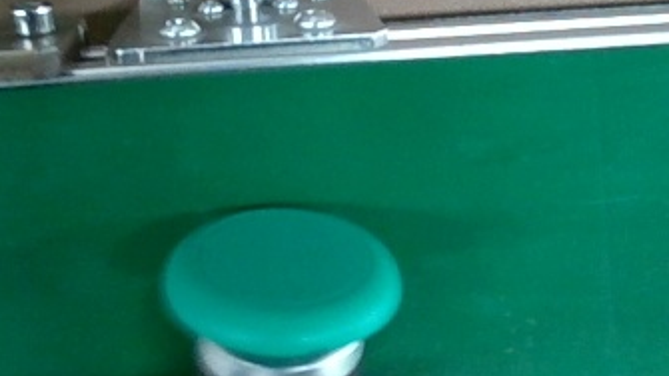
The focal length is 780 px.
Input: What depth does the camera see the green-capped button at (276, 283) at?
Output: 134 mm.
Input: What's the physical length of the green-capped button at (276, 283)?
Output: My estimate is 41 mm.
